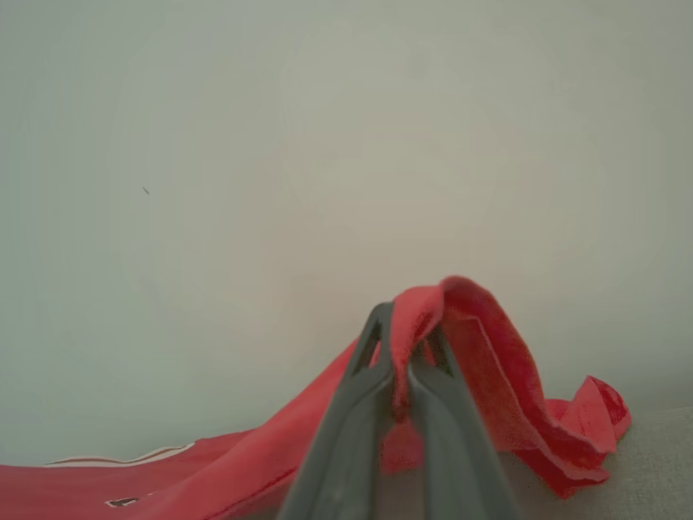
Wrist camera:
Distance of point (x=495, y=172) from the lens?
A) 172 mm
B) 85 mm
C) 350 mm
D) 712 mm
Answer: C) 350 mm
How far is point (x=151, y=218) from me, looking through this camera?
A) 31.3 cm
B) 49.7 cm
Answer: B) 49.7 cm
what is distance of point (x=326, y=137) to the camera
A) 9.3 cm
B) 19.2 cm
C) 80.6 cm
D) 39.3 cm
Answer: D) 39.3 cm
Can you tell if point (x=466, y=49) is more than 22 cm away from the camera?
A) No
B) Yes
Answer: B) Yes
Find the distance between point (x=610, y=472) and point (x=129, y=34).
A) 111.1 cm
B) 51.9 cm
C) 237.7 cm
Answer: B) 51.9 cm
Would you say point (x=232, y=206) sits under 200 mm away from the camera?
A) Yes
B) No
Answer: B) No
